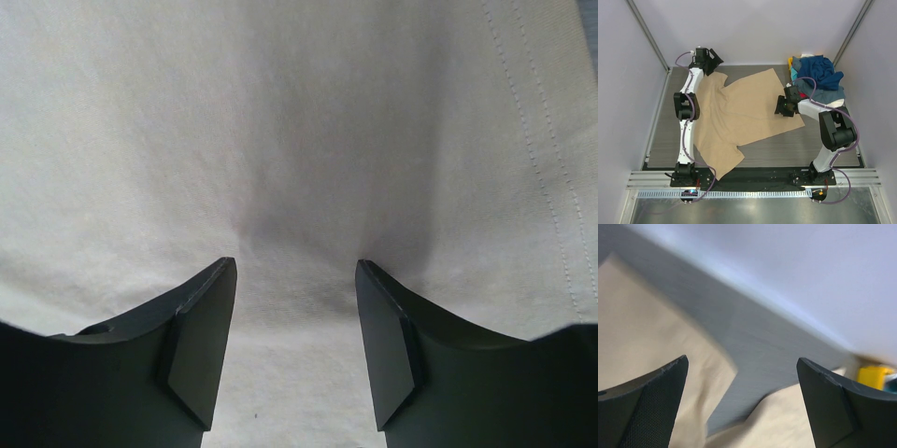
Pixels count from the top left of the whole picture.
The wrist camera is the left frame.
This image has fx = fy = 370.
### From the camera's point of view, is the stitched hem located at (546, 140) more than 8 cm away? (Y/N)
Y

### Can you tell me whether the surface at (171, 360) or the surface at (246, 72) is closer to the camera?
The surface at (171, 360)

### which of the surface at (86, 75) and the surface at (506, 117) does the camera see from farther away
The surface at (86, 75)

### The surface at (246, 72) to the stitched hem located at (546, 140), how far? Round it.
Approximately 11 cm

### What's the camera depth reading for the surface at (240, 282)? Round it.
Approximately 17 cm

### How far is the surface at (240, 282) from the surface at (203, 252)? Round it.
Approximately 2 cm

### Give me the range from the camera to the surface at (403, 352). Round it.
Approximately 8 cm

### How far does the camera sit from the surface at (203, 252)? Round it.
Approximately 17 cm

